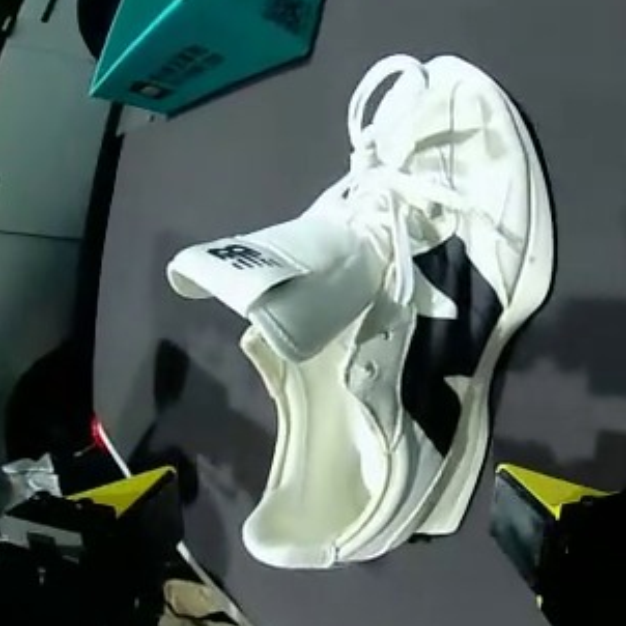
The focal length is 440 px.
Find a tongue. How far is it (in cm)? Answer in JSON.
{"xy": [301, 276], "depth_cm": 14.2}
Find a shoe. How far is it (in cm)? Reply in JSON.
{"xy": [384, 301], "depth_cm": 17.3}
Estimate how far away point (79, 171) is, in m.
2.119
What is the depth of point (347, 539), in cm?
19.0
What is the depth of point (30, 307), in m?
2.054
